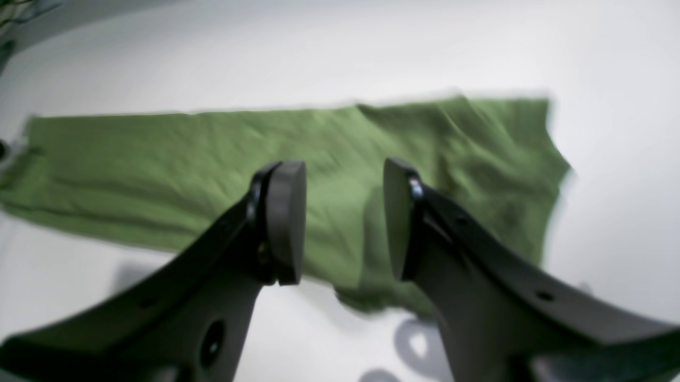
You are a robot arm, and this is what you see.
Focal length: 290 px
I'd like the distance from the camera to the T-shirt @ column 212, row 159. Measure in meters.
Approximately 0.332 meters.
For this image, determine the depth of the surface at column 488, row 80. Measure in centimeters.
Approximately 27.2 centimeters.
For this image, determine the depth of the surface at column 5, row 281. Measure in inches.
Approximately 14.4 inches.
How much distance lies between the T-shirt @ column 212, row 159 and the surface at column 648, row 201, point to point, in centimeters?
Approximately 39.1 centimeters.
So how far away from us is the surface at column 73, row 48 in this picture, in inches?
Approximately 20.2 inches.
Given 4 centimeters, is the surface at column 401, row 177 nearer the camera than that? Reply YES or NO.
NO.
